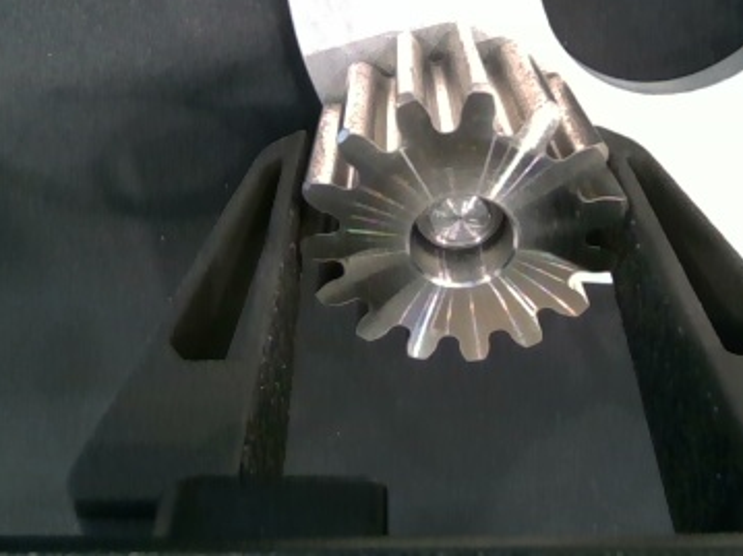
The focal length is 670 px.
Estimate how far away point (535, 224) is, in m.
0.103
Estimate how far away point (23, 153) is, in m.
0.134
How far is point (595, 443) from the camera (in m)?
0.177
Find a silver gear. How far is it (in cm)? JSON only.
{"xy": [462, 182], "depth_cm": 9.9}
